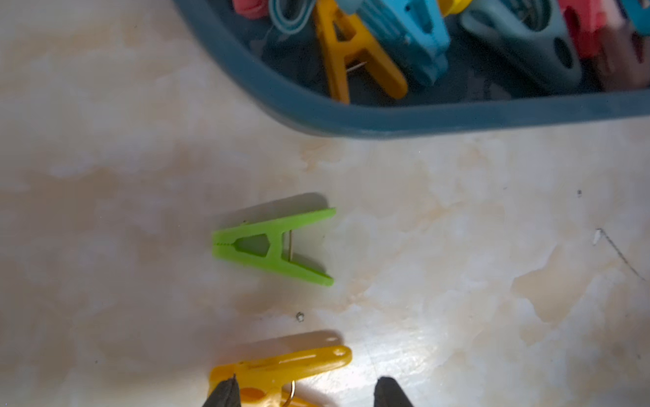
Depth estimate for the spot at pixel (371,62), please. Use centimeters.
13.3 centimeters

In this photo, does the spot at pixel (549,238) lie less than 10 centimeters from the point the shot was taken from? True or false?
false

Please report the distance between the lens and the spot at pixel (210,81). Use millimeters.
127 millimeters

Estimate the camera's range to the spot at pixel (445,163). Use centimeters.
14.8 centimeters

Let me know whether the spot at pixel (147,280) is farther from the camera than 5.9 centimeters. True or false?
true

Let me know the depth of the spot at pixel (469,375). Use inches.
5.9 inches

